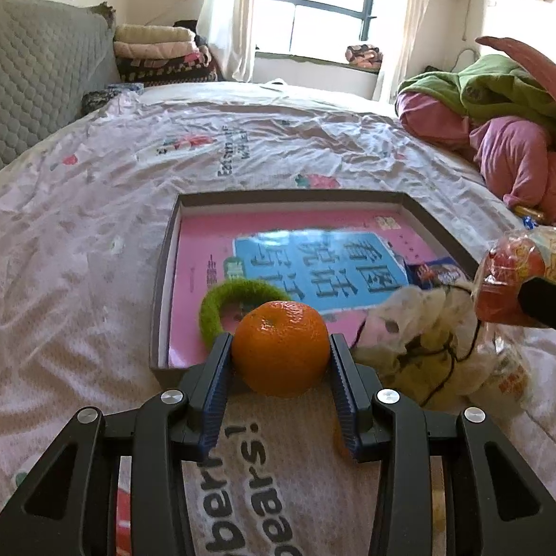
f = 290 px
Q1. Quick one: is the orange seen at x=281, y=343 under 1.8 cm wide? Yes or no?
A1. no

